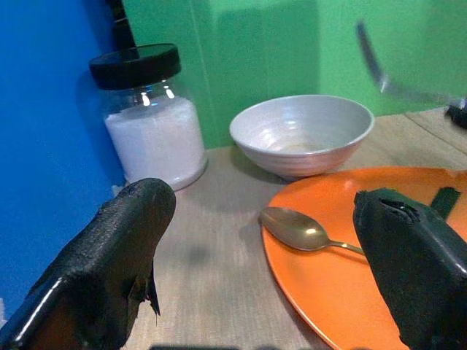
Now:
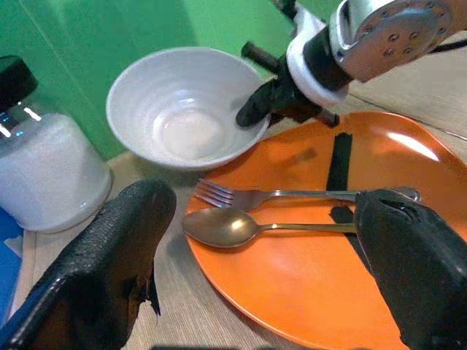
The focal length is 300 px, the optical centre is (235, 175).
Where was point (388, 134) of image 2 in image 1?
out of view
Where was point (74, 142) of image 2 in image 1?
[189, 124]
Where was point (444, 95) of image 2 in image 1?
out of view
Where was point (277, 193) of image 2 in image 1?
hidden
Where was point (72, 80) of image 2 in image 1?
[202, 75]
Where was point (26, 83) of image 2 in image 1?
[173, 67]
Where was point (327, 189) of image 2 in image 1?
hidden
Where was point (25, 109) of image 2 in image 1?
[164, 87]
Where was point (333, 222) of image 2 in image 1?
hidden
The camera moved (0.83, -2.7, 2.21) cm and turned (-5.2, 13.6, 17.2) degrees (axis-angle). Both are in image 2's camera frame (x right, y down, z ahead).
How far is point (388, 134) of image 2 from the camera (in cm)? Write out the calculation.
Match in image 1: out of view, so can't triangulate
Estimated depth ≈ 28.2 cm
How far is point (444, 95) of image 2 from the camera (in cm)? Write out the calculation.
Match in image 1: out of view, so can't triangulate
Estimated depth ≈ 32.7 cm
